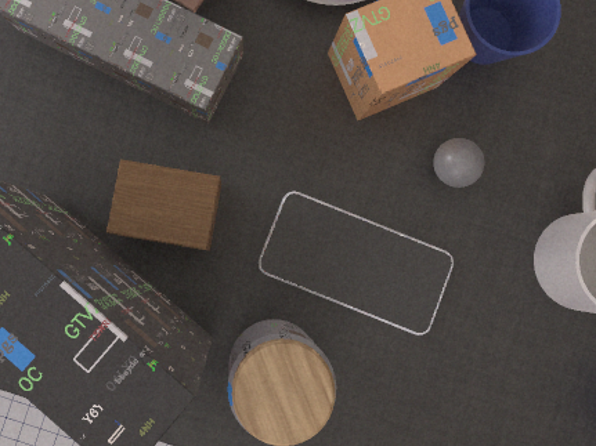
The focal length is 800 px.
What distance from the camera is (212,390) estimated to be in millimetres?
691

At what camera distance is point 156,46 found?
24.79 inches

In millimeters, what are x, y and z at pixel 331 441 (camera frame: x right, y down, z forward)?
(28, 186, 697)

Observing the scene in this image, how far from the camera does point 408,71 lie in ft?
1.949

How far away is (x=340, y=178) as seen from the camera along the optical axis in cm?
70.7

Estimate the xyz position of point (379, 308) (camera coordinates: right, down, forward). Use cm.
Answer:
(7.0, 7.3, 69.7)

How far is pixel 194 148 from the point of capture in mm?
698

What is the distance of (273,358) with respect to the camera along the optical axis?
54.9cm

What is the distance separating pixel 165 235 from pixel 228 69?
147 mm

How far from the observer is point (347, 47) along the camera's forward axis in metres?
0.631

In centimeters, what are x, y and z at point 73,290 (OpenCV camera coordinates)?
(-11.3, 3.4, 40.1)

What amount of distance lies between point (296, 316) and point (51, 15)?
1.063 ft

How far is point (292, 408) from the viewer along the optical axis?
54.8 centimetres

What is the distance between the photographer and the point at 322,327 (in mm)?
701

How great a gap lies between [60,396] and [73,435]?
0.79 inches
